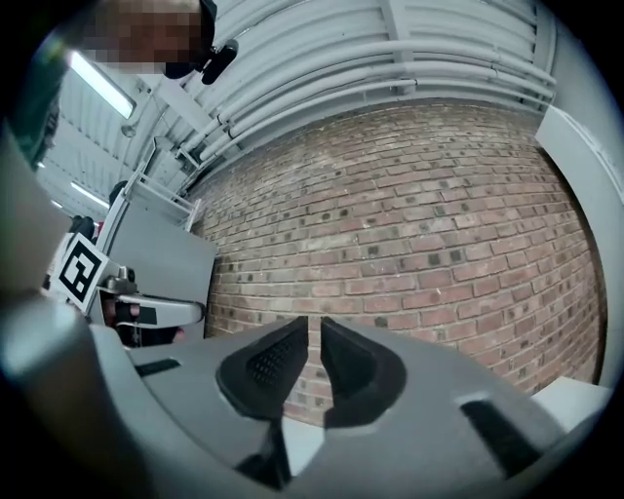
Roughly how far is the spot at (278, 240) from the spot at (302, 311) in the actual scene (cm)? ~33.7 centimeters
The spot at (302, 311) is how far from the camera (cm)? ~51.0 centimeters
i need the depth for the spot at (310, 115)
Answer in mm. ~1042 millimeters
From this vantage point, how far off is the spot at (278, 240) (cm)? ~67.3 centimeters
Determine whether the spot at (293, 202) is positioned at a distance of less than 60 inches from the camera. yep
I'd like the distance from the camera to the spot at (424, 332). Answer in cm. ~33.9 centimeters
